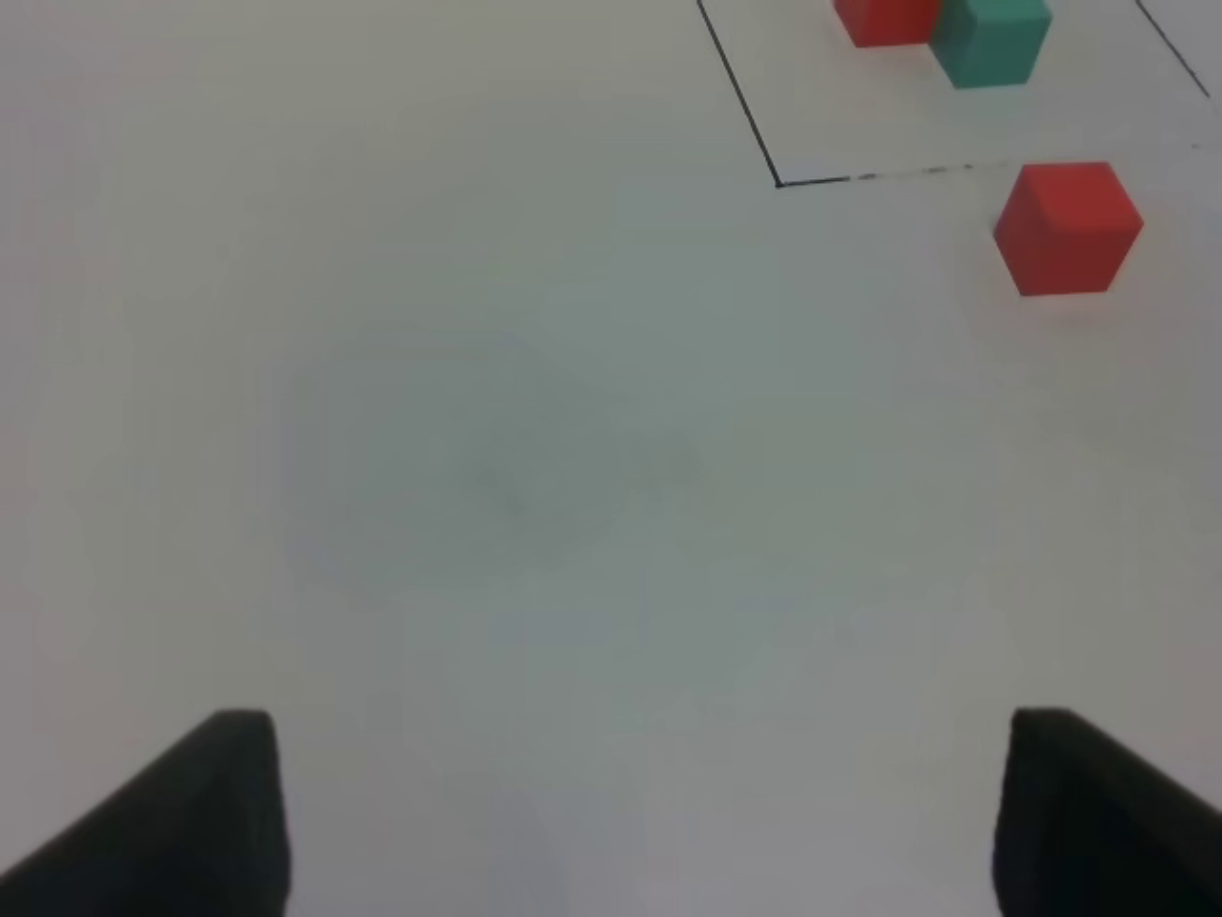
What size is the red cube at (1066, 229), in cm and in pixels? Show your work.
Physical size ≈ 5.9 cm
Endpoints: (995, 229), (1140, 229)
Size in pixels = 1140 - 995 = 145 px
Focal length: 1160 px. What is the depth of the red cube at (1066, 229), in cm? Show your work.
Depth = focal length · physical size / size in pixels = 1160 · 5.9 / 145 = 47.2 cm
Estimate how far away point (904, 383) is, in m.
0.468
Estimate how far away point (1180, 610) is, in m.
0.409
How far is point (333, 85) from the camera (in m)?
0.570
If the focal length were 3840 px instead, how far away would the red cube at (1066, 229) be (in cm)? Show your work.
Depth = focal length · physical size / size in pixels = 3840 · 5.9 / 145 = 156.2 cm
